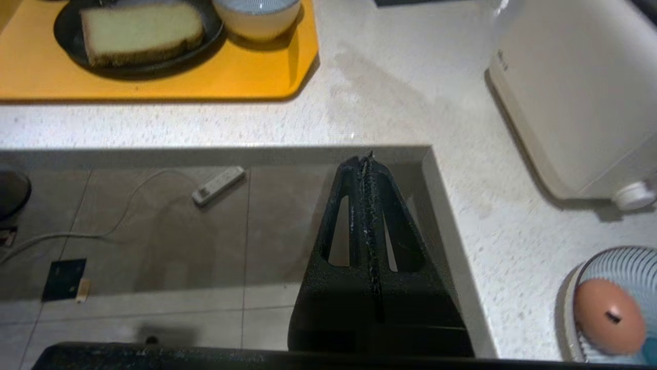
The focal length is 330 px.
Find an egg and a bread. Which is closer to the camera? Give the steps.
Egg: pixel (610, 320), depth ≈ 24.8 cm
Bread: pixel (142, 34), depth ≈ 39.4 cm
Depths: 24.8 < 39.4
Closer: egg
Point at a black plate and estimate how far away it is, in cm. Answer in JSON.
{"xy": [69, 37], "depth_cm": 39.9}
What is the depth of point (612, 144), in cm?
27.7
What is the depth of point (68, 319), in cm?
97.9
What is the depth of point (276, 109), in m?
0.390
